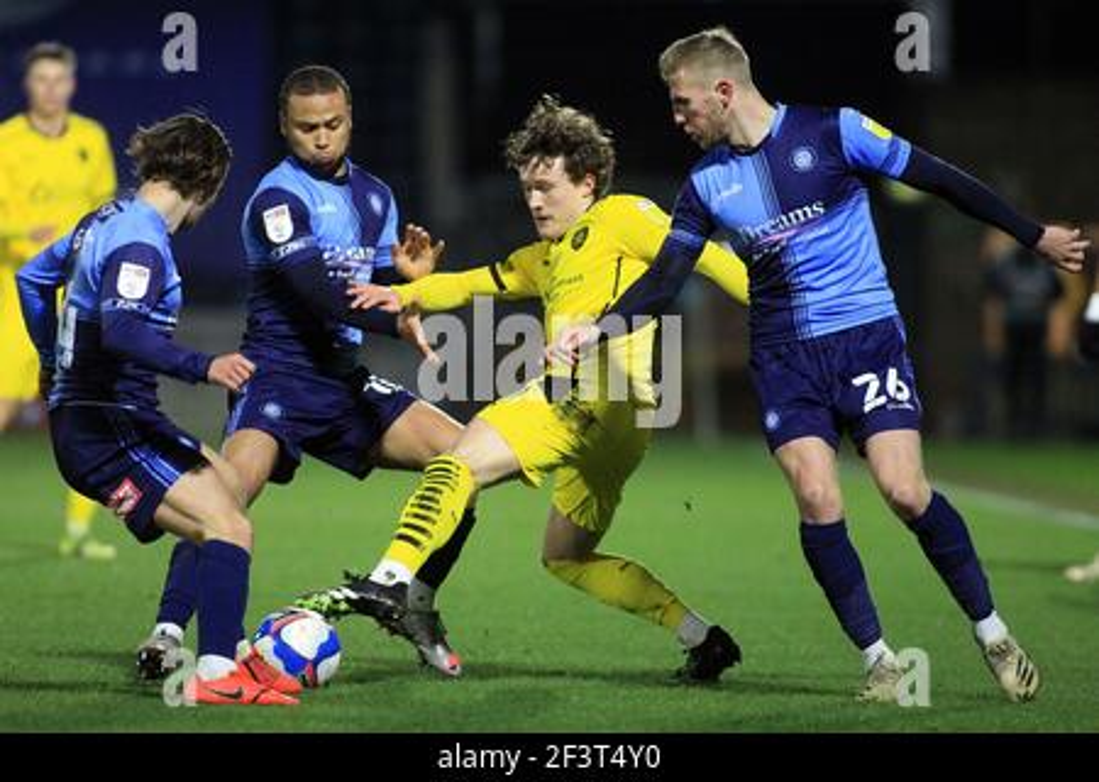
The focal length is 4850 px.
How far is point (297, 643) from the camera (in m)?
15.086
